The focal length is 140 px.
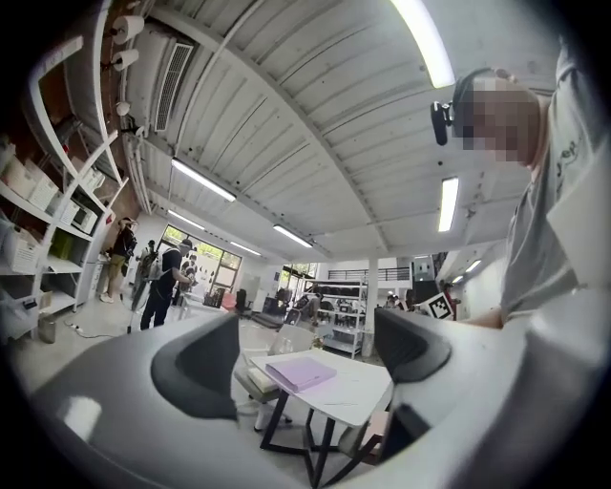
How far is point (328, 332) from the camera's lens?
123.13 inches

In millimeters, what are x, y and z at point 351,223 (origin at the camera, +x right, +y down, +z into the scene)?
(961, -397, 3161)

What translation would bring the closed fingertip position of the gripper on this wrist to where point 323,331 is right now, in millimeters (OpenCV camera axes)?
(311, 2051, 2887)

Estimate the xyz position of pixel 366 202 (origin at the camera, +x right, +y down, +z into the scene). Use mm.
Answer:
(1018, -693, 2430)

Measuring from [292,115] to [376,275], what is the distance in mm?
3966

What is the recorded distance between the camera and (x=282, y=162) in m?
1.962

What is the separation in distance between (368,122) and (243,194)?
2527 mm

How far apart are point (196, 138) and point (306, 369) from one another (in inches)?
118.52

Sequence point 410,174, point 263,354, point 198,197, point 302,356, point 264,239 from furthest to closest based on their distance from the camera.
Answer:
point 264,239 > point 198,197 > point 410,174 > point 263,354 > point 302,356

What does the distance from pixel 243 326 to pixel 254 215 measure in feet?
11.735

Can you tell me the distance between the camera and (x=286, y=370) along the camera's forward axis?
0.592 m

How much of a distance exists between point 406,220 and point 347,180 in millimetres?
1690

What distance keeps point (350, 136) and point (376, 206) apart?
1416mm

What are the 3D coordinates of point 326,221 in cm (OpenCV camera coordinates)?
(38.1, -46.7, 324.4)

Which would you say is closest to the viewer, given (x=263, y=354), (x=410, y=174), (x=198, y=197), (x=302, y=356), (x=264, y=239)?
(x=302, y=356)

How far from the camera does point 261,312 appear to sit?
5.754m

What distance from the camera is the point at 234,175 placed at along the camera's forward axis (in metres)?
2.284

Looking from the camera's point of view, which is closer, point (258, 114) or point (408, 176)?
point (258, 114)

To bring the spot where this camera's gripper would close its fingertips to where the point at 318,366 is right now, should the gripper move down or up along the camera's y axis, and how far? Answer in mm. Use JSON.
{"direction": "down", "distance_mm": 679}

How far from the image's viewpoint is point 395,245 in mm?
3707

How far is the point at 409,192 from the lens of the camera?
6.509ft

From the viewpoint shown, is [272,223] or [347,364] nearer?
[347,364]

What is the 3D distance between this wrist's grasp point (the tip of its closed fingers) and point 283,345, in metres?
1.565

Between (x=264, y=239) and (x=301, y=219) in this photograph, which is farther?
(x=264, y=239)

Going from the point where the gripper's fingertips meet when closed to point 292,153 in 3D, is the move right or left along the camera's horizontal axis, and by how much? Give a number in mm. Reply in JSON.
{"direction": "left", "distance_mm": 239}

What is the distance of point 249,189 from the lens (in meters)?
2.594

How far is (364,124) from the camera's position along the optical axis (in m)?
1.269
